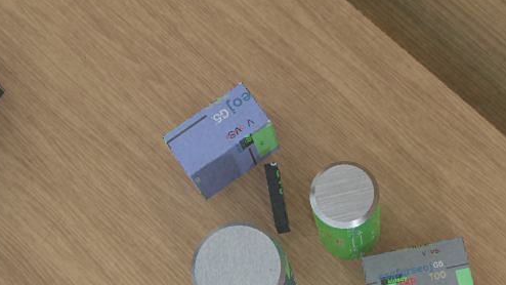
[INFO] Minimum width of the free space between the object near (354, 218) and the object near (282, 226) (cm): 2.5
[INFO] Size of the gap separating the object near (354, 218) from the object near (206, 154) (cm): 7.1
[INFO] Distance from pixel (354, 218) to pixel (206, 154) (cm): 14.8
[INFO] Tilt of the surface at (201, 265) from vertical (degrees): 89
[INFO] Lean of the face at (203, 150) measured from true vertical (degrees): 90
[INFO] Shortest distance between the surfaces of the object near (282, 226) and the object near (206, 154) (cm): 1.3
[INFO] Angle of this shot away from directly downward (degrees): 18
